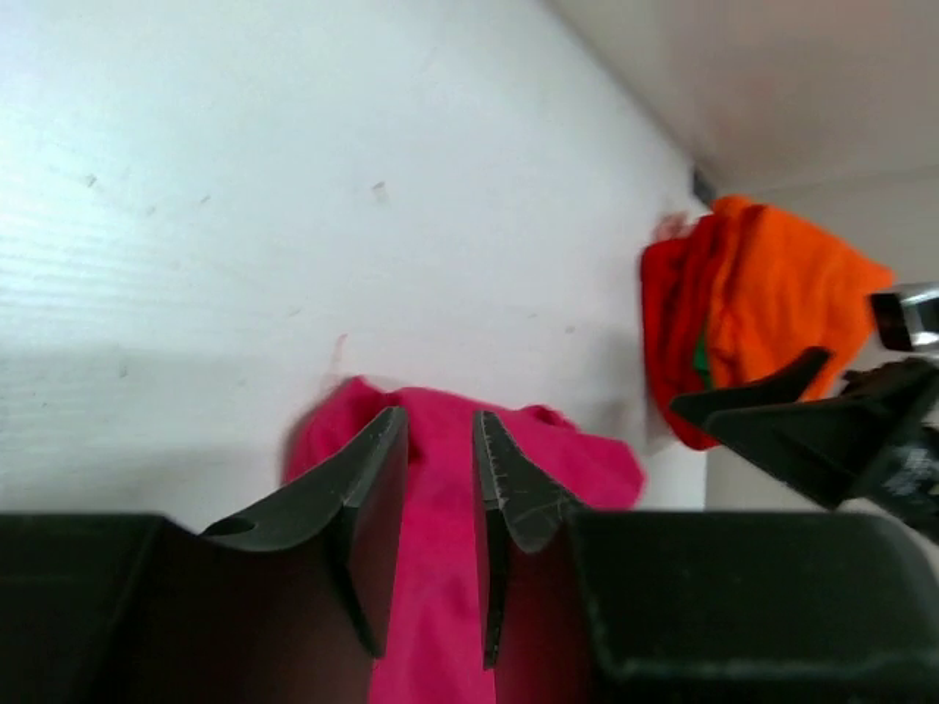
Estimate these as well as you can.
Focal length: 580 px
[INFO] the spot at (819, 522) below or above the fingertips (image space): below
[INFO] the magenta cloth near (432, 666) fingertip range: 19.5 cm
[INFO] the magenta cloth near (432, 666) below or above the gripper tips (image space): below
